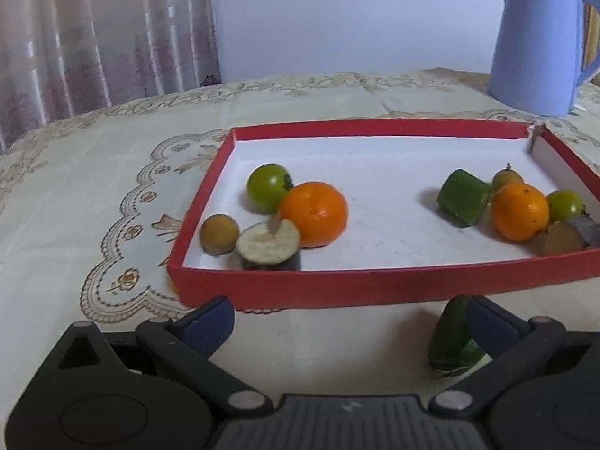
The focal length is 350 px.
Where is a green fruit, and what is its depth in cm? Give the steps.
Position in the image: (269, 183)
Edges: (254, 206), (281, 165)
Size in pixels = sqrt((281 - 254)^2 + (206 - 165)^2) = 49 px
Physical size ≈ 3.5 cm
Depth = focal length * physical size / size in pixels = 350 * 3.5 / 49 = 25.0 cm
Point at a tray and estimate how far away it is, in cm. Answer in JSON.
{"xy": [398, 251], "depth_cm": 22.9}
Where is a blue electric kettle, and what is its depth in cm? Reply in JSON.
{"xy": [538, 76], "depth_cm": 45.8}
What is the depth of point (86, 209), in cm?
26.5
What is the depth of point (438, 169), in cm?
31.5
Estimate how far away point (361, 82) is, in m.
0.561
